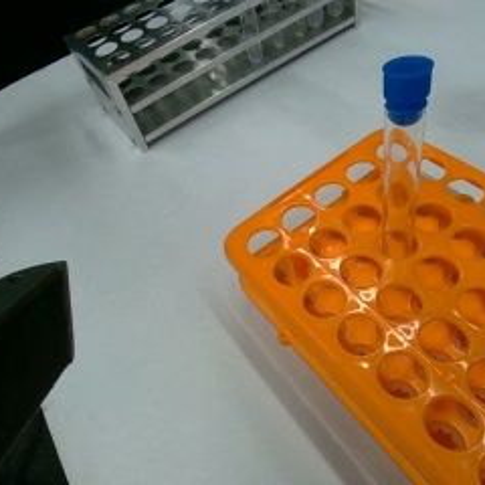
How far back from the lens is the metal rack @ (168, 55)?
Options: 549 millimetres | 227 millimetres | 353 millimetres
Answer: 353 millimetres
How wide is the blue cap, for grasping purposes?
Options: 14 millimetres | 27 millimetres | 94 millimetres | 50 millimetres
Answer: 14 millimetres
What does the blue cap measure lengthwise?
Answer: 22 millimetres
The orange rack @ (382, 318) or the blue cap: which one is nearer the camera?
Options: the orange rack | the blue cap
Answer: the blue cap
